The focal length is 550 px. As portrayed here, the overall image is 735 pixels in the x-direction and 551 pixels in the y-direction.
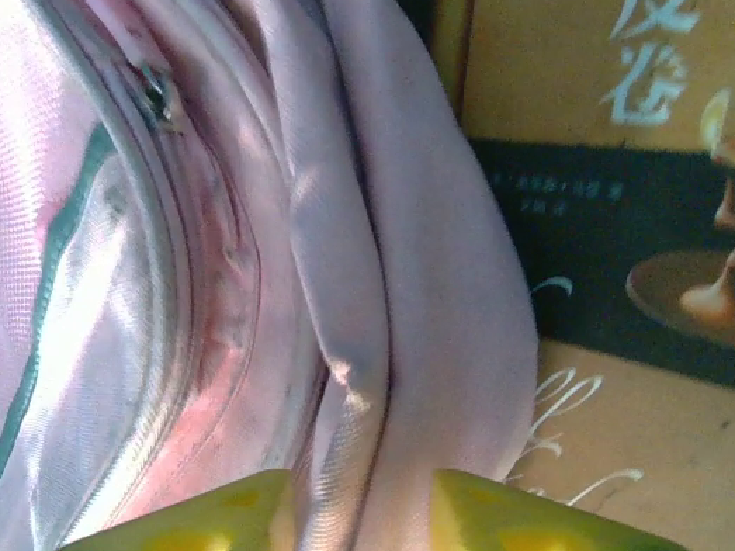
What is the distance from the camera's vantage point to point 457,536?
0.07 m

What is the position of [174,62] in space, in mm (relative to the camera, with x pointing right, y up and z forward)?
(-46, 51, 132)

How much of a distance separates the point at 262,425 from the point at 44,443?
7.7 cm

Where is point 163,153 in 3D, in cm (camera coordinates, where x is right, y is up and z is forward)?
(-4.6, 2.7, 12.3)

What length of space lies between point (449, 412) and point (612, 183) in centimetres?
5.9

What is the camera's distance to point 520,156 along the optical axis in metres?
0.13

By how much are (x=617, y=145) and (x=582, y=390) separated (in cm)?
5.3

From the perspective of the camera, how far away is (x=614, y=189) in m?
0.12

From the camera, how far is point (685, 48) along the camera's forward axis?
0.351 ft

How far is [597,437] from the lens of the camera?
0.12 m

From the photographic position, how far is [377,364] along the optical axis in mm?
110

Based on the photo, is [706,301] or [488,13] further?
[488,13]

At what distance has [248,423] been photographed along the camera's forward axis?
0.448 feet

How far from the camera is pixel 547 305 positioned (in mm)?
126

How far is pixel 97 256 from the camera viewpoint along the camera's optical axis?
13.1 centimetres

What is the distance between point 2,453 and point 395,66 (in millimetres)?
195

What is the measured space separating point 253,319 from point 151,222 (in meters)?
0.03

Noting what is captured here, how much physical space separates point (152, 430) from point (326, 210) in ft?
0.22

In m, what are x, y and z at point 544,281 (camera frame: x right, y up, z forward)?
(0.040, -0.002, 0.126)
